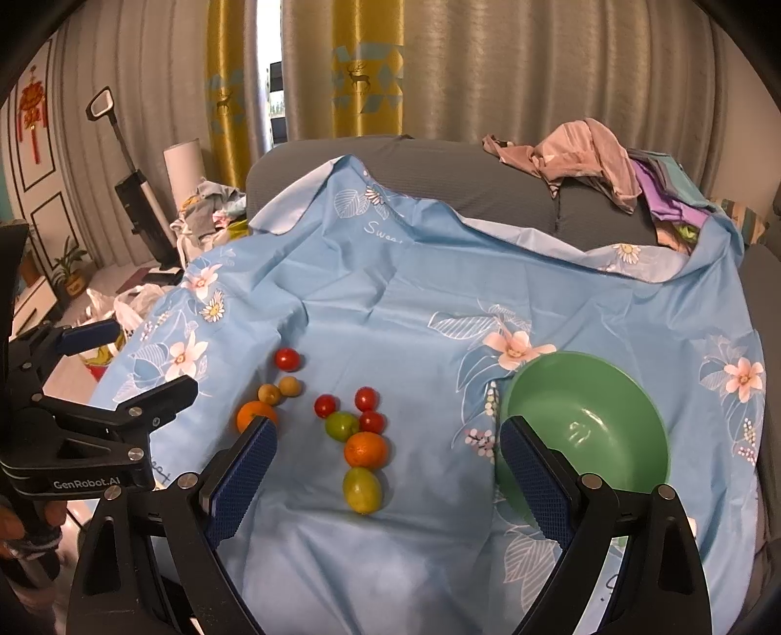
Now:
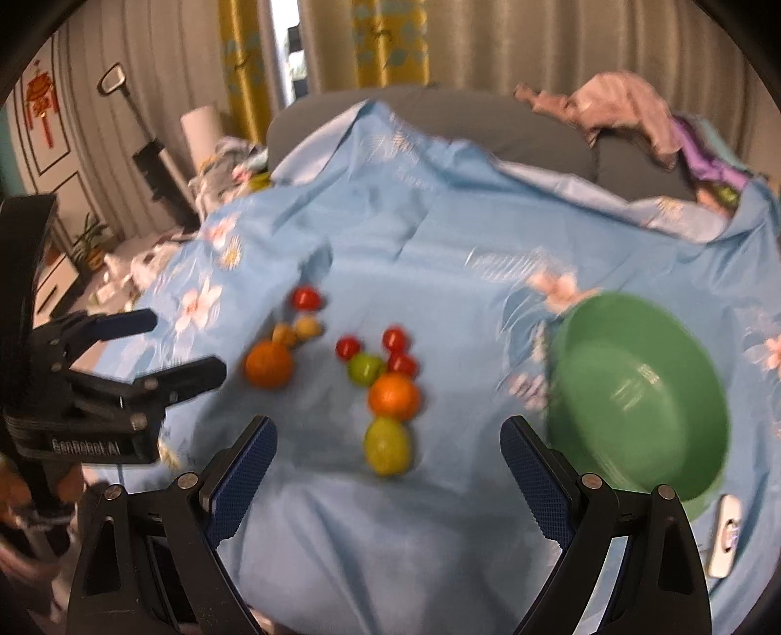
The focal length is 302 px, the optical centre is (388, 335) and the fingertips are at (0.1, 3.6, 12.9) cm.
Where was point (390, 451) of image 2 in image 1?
[364, 493]
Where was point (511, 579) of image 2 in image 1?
[474, 597]
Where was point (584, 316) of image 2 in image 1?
[532, 374]
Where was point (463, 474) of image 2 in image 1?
[428, 510]
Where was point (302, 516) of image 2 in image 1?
[294, 548]
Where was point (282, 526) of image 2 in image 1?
[277, 557]
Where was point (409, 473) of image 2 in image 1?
[381, 511]
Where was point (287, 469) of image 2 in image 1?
[280, 509]
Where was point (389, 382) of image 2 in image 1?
[361, 436]
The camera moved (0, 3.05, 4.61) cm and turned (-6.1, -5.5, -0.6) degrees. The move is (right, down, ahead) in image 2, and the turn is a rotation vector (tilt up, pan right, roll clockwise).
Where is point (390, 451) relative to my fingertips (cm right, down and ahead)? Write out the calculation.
In image 1: (364, 493)
Lens distortion: too large to triangulate
Depth ≈ 20.4 cm
Right of the camera ≈ 0.1 cm
Down from the camera ≈ 8.3 cm
Offset = (right, down, depth) - fingertips = (0.1, 8.3, 20.4) - (0.1, 3.6, 12.9) = (0.0, 4.7, 7.5) cm
Between the fingers? no
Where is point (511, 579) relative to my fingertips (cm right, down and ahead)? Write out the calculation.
In image 1: (474, 597)
Lens distortion: too large to triangulate
Depth ≈ 14.0 cm
Right of the camera ≈ 8.2 cm
Down from the camera ≈ 16.4 cm
Offset = (right, down, depth) - fingertips = (8.2, 16.4, 14.0) - (0.1, 3.6, 12.9) = (8.1, 12.8, 1.1) cm
Between the fingers? no
